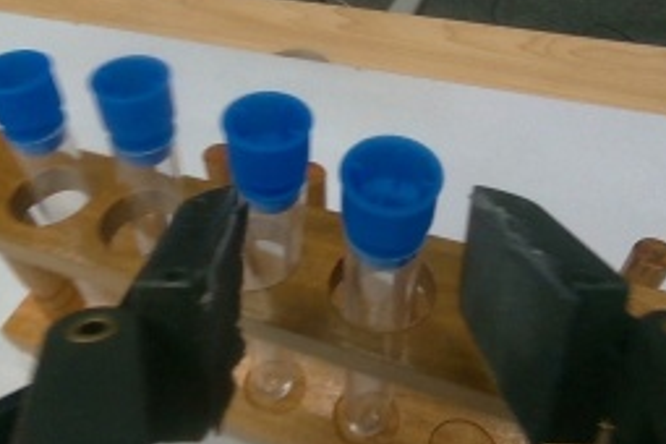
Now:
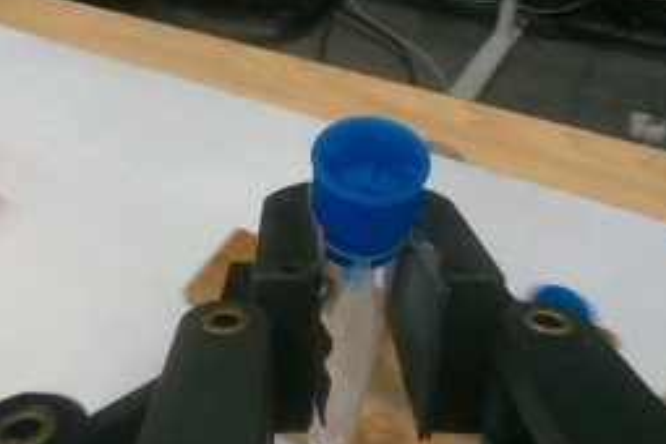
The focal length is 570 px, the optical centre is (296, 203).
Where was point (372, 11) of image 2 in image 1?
out of view
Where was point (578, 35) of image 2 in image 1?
out of view
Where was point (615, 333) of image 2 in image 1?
hidden
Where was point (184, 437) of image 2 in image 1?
on the gripper
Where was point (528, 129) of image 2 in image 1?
[401, 26]
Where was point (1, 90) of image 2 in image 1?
out of view
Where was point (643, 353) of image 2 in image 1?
hidden
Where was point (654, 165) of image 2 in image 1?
[532, 46]
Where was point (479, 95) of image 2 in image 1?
hidden
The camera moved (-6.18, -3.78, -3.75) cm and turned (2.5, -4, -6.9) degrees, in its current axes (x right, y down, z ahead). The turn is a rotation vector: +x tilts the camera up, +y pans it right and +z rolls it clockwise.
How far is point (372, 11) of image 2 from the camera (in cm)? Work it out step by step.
Same point in image 1: out of view, so can't triangulate
Depth by eye ≈ 187.8 cm
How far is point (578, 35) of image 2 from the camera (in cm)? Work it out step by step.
Same point in image 1: out of view, so can't triangulate
Depth by eye ≈ 169.1 cm
